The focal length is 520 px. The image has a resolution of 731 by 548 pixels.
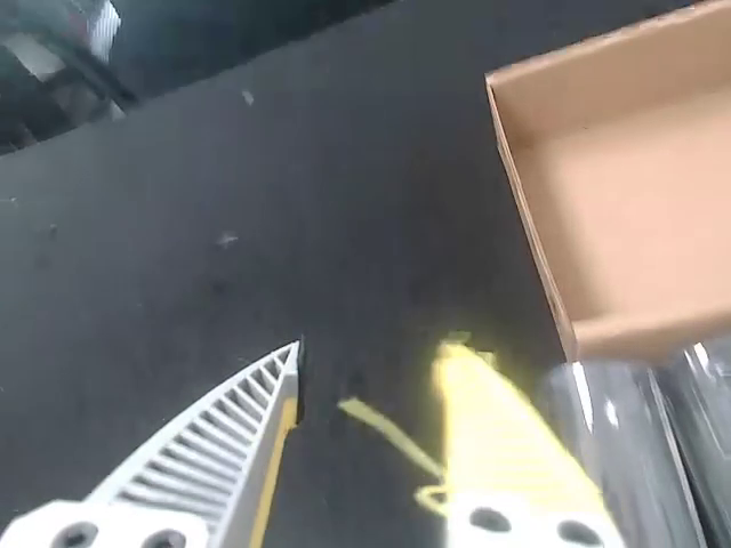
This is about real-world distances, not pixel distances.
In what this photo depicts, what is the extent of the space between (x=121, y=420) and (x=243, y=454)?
10.30 inches

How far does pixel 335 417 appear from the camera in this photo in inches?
10.19

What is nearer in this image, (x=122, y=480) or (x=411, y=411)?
(x=122, y=480)

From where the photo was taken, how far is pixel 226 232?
1.210ft

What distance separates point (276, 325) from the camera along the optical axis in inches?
12.04

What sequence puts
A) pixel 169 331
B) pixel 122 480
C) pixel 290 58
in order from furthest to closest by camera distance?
1. pixel 290 58
2. pixel 169 331
3. pixel 122 480

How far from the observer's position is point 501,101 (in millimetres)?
279

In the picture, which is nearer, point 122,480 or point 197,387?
point 122,480

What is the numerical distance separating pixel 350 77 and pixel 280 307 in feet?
0.670

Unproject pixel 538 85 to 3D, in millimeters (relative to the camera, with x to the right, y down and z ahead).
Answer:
(99, -97, 278)

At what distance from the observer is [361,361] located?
0.270m

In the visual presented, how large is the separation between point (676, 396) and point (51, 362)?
0.377m

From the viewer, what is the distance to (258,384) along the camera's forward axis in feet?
0.353

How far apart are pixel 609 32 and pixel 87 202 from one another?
1.403 feet

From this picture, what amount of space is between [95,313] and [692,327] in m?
0.363

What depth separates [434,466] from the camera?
0.230 meters

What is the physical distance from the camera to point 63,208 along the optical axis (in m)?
0.472

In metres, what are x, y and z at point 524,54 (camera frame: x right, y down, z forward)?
(0.114, -0.141, 0.346)

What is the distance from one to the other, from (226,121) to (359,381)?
28.0 centimetres

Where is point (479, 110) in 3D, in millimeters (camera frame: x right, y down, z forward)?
(81, -101, 335)

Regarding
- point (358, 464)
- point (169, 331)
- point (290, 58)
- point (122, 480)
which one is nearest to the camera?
point (122, 480)

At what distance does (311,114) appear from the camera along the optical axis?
404mm
